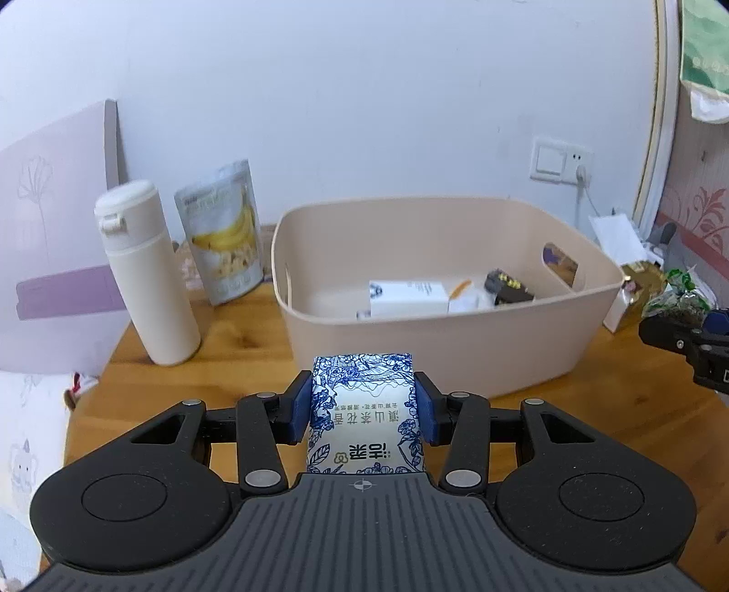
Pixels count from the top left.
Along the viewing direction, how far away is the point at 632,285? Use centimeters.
About 32.5 cm
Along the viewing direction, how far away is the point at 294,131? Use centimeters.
About 51.1 cm
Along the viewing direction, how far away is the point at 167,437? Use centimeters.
About 8.1 cm
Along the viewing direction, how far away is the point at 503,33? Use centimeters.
About 43.5 cm
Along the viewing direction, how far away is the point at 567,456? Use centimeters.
About 6.1 cm
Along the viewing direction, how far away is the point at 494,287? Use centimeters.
About 40.1 cm
